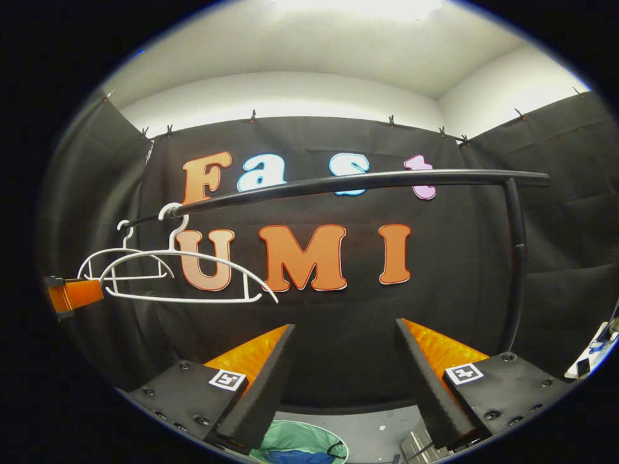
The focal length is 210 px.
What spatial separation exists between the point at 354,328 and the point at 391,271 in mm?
354

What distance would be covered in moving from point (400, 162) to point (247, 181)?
802mm

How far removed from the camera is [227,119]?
105.5 cm

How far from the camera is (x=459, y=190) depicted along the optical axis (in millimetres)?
950

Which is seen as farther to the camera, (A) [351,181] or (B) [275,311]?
(B) [275,311]

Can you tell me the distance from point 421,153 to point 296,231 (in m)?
0.895

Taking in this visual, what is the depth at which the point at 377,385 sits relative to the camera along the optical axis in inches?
31.83

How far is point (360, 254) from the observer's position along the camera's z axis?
0.897 m

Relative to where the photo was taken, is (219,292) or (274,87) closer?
(219,292)

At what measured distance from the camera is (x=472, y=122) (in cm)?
128.1

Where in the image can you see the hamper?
[300, 444]

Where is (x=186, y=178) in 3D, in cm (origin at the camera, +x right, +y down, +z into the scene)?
(-69.2, -32.9, 95.7)

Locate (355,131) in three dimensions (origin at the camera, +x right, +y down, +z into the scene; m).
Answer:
(0.246, -0.666, 1.049)

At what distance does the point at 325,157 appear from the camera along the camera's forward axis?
0.994 metres

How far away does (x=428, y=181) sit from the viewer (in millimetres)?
170

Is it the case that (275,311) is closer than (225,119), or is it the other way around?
(275,311)

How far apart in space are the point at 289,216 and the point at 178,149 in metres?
0.893

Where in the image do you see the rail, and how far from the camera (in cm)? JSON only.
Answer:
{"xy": [364, 182], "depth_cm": 19.0}

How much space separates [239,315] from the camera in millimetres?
837
